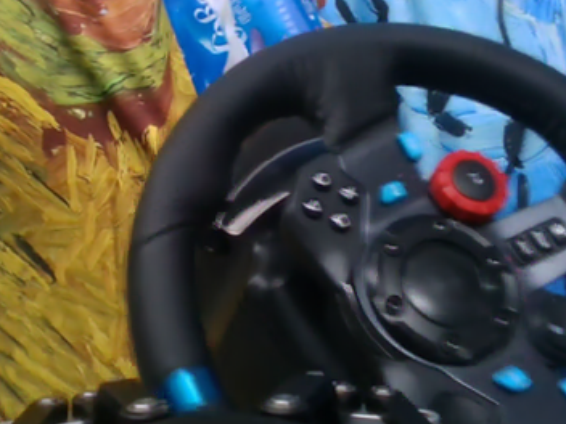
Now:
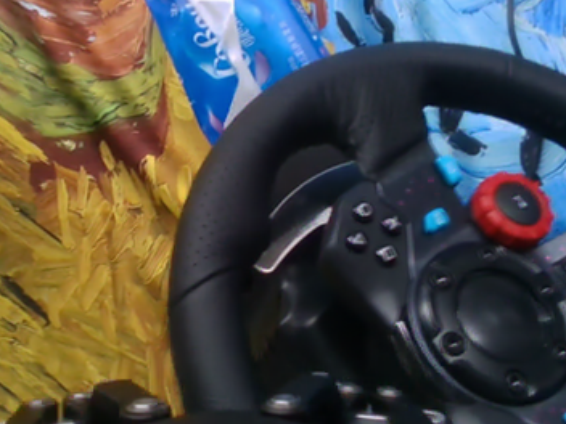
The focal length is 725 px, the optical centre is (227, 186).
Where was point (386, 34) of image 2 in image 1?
[381, 15]
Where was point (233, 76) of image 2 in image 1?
[227, 51]
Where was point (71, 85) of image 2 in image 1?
[81, 56]
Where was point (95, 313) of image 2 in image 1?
[98, 274]
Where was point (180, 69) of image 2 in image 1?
[182, 44]
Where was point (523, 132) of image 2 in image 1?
[505, 116]
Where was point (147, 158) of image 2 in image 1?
[149, 128]
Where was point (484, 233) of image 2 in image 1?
[440, 206]
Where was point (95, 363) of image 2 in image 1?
[96, 320]
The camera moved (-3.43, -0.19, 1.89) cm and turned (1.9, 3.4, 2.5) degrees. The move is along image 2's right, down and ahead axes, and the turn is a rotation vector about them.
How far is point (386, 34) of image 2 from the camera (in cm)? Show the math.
Match in image 1: (381, 15)
Lens distortion: small
Without the rotation = (381, 15) rotated by (-1.9, -3.4, -2.5) degrees = (329, 36)
Shift in x = 329 - 386 = -57 px
Pixels from centre = 329 - 227 = 102 px
Depth = (focal length · move right - pixels from centre · move ahead) / shift = (725 · (-3.43) - 102 · 1.89) / (-57) = (-2486.75 - 192.78) / (-57) = -2679.53 / (-57) = 47.0 cm
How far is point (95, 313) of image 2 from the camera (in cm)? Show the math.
Match in image 1: (98, 274)
Lens distortion: small
Without the rotation = (98, 274) rotated by (-1.9, -3.4, -2.5) degrees = (57, 306)
Shift in x = 57 - 95 = -38 px
Pixels from centre = 57 - 227 = -170 px
Depth = (focal length · move right - pixels from centre · move ahead) / shift = (725 · (-3.43) - (-170) · 1.89) / (-38) = (-2486.75 - (-321.3)) / (-38) = -2165.45 / (-38) = 57.0 cm
